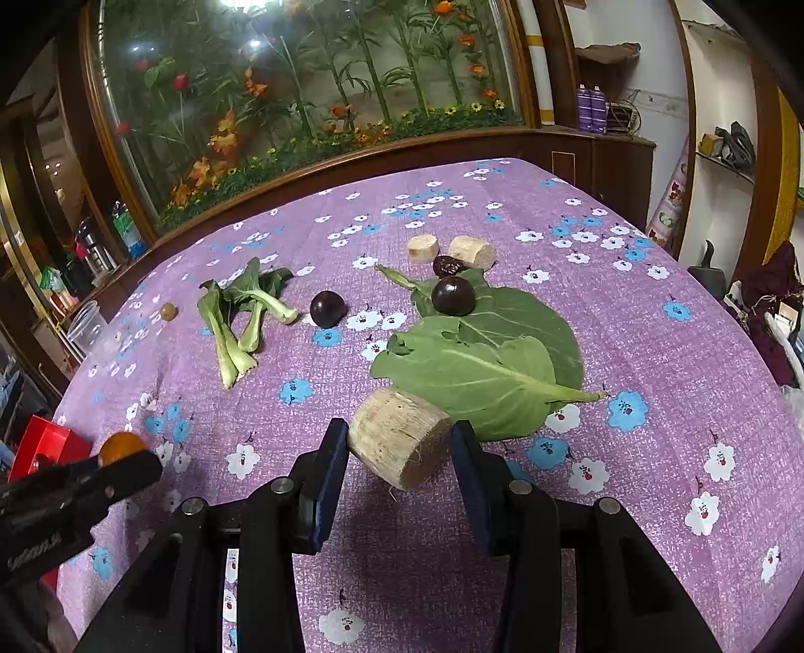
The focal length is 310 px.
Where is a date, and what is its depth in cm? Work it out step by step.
Position in the image: (447, 265)
Edge pixels: (432, 268), (463, 261)
Size in pixels = √((463 − 432)² + (268 − 261)²) = 32 px
Real size ≈ 2.5 cm
Distance = focal length × real size ÷ size in pixels = 310 × 2.5 ÷ 32 = 24.2 cm
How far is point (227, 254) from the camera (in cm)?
43.5
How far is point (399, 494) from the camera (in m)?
0.13
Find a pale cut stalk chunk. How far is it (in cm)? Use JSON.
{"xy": [400, 438], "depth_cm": 10.3}
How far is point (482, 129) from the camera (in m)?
0.97
